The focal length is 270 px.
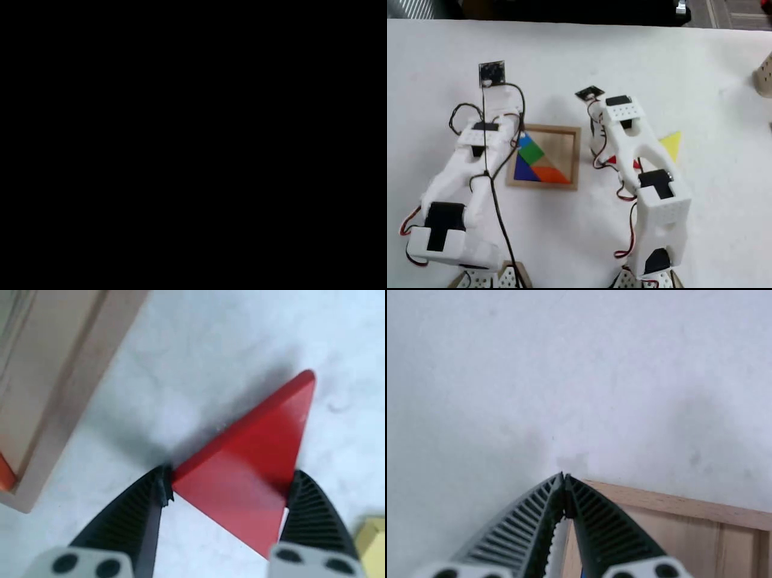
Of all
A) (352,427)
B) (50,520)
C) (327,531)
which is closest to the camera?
(327,531)

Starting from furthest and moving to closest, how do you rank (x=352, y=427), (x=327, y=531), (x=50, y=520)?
(x=50, y=520)
(x=352, y=427)
(x=327, y=531)

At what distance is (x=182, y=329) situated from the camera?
101mm

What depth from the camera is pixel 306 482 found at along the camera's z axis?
113 millimetres

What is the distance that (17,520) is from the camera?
0.507 ft

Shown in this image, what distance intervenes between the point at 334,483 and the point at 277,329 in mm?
77

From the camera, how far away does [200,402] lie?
0.114 m

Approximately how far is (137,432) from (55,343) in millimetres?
47

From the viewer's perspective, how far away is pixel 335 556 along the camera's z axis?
74mm

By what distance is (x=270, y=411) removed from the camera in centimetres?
10.1

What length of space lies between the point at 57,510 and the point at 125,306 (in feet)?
0.377

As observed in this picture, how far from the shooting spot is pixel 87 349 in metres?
0.102

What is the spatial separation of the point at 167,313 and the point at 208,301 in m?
0.015

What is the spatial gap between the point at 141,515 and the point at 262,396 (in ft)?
0.212

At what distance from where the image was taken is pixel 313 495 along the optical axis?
0.340 feet

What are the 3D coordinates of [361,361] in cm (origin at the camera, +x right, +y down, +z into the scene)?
(6.3, -2.5, 10.0)

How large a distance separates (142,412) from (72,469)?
49 millimetres

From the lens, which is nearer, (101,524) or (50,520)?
(101,524)

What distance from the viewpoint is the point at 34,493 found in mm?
140

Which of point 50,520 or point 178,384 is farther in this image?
point 50,520

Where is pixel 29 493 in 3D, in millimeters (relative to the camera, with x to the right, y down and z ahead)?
(-81, 32, 139)

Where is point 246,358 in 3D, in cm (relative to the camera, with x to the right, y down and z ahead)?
(2.2, -2.7, 10.3)

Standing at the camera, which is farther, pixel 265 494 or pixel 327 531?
pixel 265 494
